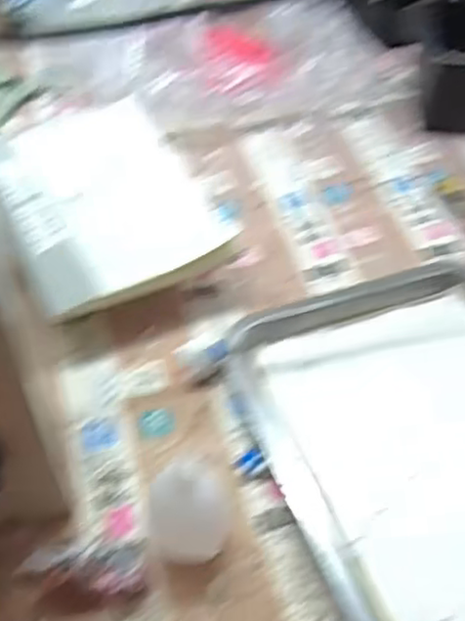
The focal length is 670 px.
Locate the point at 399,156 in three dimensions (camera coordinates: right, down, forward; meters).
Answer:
(0.146, -0.130, 0.619)

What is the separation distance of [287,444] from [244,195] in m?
0.256

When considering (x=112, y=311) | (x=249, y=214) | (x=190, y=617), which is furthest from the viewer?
(x=249, y=214)

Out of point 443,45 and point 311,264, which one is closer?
point 311,264

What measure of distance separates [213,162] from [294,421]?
0.278m

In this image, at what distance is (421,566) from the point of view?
36.0 centimetres

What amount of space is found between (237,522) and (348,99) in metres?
0.431

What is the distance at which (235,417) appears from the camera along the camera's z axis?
1.364ft

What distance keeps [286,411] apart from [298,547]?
0.091 meters

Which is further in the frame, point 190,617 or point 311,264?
point 311,264

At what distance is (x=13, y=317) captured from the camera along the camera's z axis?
1.395ft

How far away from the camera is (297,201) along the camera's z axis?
1.895 feet

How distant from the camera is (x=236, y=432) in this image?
412mm

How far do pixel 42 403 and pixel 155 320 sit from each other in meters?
0.104

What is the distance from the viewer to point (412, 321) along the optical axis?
1.565ft

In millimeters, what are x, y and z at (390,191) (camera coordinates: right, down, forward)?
(132, -96, 584)

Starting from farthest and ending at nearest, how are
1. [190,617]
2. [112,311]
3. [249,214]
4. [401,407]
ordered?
[249,214] > [112,311] > [401,407] > [190,617]

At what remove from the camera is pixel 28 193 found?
0.512 metres

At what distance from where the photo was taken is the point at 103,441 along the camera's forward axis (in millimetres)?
410

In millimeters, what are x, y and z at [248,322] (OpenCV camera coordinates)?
(11, 10, 458)

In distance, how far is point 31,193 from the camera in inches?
20.16

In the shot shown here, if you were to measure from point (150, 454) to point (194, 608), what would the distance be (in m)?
0.103
